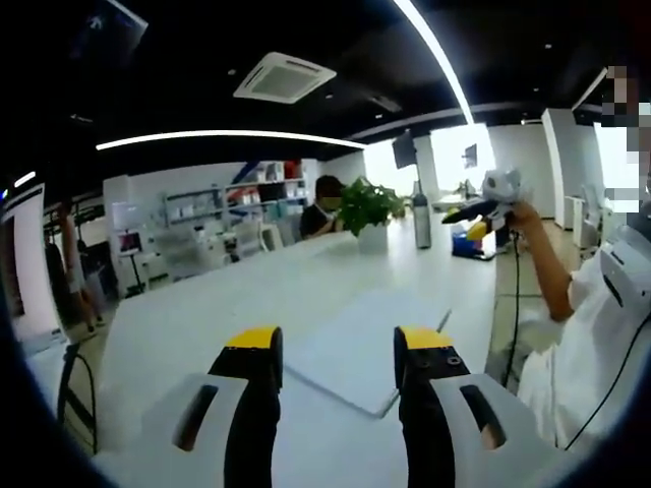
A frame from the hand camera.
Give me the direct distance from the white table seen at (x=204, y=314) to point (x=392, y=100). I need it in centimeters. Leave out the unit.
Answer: 475
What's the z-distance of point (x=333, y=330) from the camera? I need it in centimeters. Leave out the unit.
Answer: 42
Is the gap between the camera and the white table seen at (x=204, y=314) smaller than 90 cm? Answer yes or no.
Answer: yes
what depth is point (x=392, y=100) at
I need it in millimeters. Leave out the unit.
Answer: 3729
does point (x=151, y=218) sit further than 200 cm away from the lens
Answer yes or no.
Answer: yes
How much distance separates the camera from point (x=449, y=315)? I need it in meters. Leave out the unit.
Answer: 0.38
